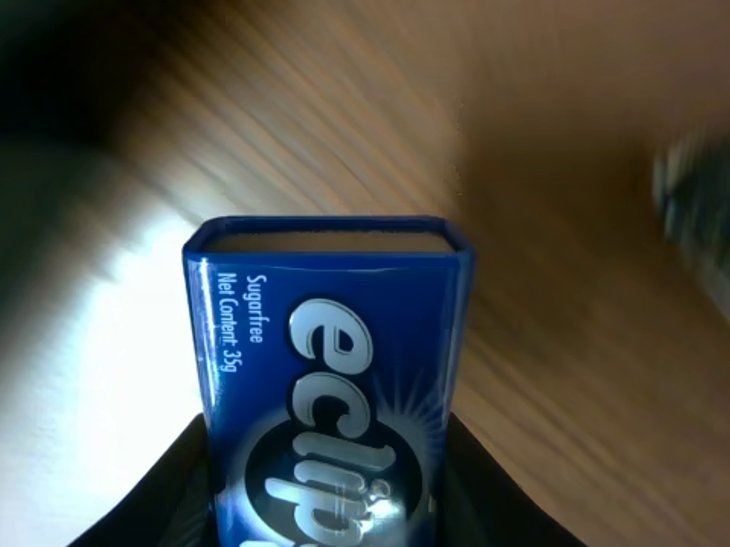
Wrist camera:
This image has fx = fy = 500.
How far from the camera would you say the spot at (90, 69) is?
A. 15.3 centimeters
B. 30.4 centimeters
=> A. 15.3 centimeters
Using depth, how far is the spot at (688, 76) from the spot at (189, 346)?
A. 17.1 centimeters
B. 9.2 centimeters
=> A. 17.1 centimeters
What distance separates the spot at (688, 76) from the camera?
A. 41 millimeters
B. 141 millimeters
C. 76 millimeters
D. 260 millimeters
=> B. 141 millimeters
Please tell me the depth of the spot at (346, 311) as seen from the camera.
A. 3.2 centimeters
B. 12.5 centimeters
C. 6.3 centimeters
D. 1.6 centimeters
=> C. 6.3 centimeters
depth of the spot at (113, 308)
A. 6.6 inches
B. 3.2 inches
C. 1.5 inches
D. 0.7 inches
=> A. 6.6 inches
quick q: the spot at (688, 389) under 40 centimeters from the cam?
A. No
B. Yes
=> B. Yes
